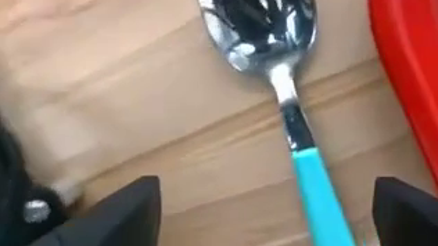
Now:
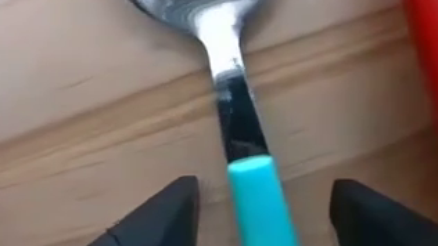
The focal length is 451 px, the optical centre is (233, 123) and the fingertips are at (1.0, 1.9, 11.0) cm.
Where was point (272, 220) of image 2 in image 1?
[322, 189]
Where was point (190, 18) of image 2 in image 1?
[265, 70]
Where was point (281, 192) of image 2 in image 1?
[326, 171]
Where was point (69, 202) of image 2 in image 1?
[199, 182]
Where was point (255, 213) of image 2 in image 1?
[311, 185]
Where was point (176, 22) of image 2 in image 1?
[257, 73]
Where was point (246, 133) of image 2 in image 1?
[299, 135]
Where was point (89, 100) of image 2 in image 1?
[208, 120]
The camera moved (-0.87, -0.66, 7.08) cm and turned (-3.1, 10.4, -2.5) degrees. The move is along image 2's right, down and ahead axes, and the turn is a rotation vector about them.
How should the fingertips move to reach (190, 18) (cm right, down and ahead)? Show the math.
In image 1: (265, 70)
Lens distortion: small
Without the rotation = (265, 70) rotated by (3.1, -10.4, 2.5) degrees = (186, 44)
Shift in y = 44 - 18 = 26 px
Pixels from centre = 44 - 123 = -79 px
Depth = (focal length * move down - pixels from centre * move ahead) / shift = (451 * (-0.66) - (-79) * 7.08) / 26 = (-297.66 - (-559.32)) / 26 = 261.66 / 26 = 10.1 cm
Right of the camera = (x - centre x) * depth / focal length = (190 - 233) * 10.1 / 451 = -1.0 cm
Down from the camera = (y - centre y) * depth / focal length = (18 - 123) * 10.1 / 451 = -2.4 cm
From the fingertips = (right, down, depth) - fingertips = (-1.0, -2.4, 10.1) - (1.0, 1.9, 11.0) = (-2.0, -4.3, -0.9) cm
Is that point where the fingertips would close? no
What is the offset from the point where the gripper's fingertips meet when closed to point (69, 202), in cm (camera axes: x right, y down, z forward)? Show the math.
In image 1: (199, 182)
Lens distortion: small
Without the rotation = (199, 182) rotated by (3.1, -10.4, 2.5) degrees = (113, 155)
Shift in y = 155 - 202 = -47 px
Pixels from centre = 155 - 123 = 32 px
Depth = (focal length * move down - pixels from centre * move ahead) / shift = (451 * (-0.66) - 32 * 7.08) / (-47) = (-297.66 - 226.56) / (-47) = -524.22 / (-47) = 11.2 cm
Right of the camera = (x - centre x) * depth / focal length = (69 - 233) * 11.2 / 451 = -4.1 cm
Down from the camera = (y - centre y) * depth / focal length = (202 - 123) * 11.2 / 451 = 2.0 cm
From the fingertips = (right, down, depth) - fingertips = (-4.1, 2.0, 11.2) - (1.0, 1.9, 11.0) = (-5.1, 0.1, 0.2) cm
Is that point where the fingertips would close? no
